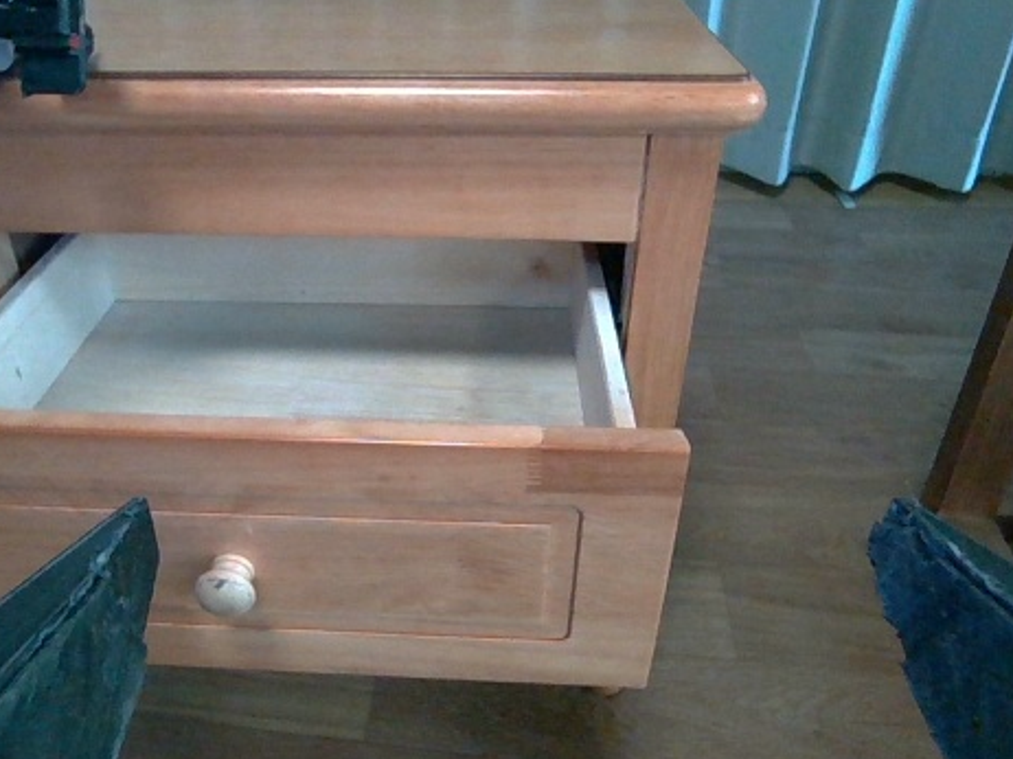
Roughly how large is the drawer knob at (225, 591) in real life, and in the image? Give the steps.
Real size ≈ 2.4 cm
Opposite edges: (225, 556), (225, 615)
Size in the image = 615 - 556 = 59 px
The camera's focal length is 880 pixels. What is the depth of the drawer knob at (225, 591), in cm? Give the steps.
Distance from the camera = focal length × real size / size in the image = 880 × 2.4 / 59 = 35.8 cm
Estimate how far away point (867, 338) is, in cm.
111.8
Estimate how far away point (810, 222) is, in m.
1.41
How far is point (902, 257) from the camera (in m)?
1.30
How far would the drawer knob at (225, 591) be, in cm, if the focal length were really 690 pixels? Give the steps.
Distance from the camera = focal length × real size / size in the image = 690 × 2.4 / 59 = 28.1 cm
